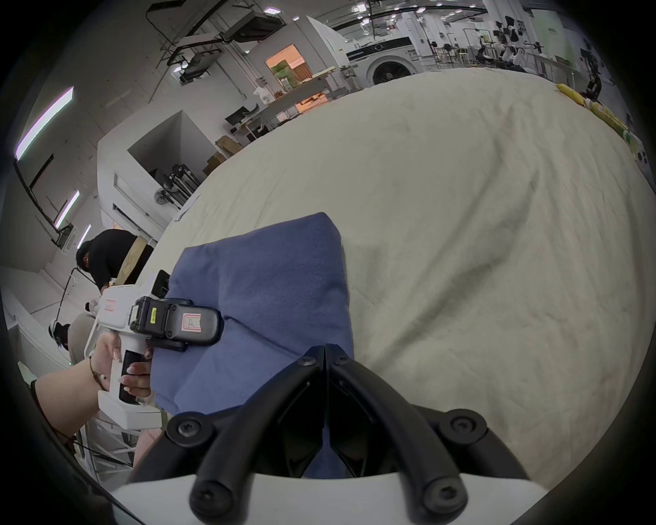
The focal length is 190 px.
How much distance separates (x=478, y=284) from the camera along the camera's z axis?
88 mm

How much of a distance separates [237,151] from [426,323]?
603.3 cm

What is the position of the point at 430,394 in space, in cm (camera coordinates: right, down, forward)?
(5.1, 6.6, 7.4)

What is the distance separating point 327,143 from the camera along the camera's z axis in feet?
0.976

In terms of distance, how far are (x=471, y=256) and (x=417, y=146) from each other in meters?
0.150

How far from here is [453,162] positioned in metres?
0.141

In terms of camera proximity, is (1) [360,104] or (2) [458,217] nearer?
(2) [458,217]

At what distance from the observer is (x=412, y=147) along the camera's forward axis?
0.181m

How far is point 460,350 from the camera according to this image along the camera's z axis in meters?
0.078

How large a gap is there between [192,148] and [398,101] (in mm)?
6304

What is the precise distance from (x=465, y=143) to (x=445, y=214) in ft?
0.376

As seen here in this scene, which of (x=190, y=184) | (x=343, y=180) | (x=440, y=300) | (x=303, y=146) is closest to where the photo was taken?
(x=440, y=300)

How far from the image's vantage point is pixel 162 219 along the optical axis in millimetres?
3434

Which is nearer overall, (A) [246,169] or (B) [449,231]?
(B) [449,231]

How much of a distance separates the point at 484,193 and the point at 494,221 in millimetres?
29

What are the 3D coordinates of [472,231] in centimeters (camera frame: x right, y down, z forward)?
(9.5, -2.0, 10.4)

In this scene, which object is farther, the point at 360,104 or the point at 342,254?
the point at 360,104

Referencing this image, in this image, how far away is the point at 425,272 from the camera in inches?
4.30

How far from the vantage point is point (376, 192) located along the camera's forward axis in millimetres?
168

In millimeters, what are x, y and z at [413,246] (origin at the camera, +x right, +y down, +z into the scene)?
(57, -11, 121)

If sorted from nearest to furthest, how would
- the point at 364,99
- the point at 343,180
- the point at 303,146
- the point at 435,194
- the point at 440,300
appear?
1. the point at 440,300
2. the point at 435,194
3. the point at 343,180
4. the point at 303,146
5. the point at 364,99

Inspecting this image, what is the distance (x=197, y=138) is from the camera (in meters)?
3.797

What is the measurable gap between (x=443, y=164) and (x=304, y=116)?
0.761 m
